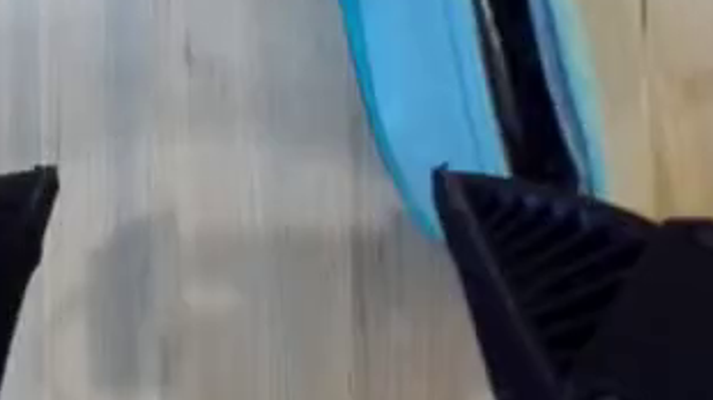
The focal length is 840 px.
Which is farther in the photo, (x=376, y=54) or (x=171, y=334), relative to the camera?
(x=171, y=334)

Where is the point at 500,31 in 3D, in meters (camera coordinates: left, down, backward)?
(-0.052, -0.062, -0.314)

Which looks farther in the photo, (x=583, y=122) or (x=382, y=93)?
(x=382, y=93)

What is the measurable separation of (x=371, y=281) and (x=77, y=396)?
0.15 metres

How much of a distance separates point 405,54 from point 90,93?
152 millimetres

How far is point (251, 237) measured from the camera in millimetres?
397

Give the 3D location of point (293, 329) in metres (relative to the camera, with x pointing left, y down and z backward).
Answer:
(0.030, 0.060, -0.401)

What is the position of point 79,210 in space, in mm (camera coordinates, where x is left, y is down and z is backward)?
(132, 6, -390)

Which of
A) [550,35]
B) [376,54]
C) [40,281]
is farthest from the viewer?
[40,281]

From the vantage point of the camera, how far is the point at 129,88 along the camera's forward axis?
1.274 ft

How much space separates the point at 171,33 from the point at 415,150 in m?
0.13

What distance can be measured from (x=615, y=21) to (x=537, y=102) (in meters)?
0.11

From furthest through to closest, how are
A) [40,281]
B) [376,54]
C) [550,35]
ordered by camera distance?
[40,281] → [376,54] → [550,35]

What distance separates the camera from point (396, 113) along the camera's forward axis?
36.3 cm

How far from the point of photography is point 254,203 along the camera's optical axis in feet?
1.30

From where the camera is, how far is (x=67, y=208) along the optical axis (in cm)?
39.0

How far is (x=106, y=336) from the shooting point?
1.298 feet

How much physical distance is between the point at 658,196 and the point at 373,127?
0.437 ft

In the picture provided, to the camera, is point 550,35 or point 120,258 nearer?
point 550,35

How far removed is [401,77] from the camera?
352 mm

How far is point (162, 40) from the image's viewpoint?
0.39 metres

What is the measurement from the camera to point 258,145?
0.39 meters

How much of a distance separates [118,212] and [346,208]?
10.8cm
